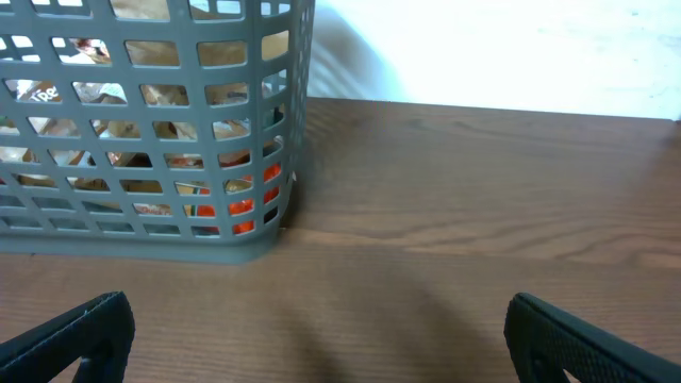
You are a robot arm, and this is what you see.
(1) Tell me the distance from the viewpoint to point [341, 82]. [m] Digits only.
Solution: 0.597
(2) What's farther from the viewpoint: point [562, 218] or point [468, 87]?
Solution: point [468, 87]
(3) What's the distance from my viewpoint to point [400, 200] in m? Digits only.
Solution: 0.388
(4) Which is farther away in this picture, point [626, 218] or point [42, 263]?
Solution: point [626, 218]
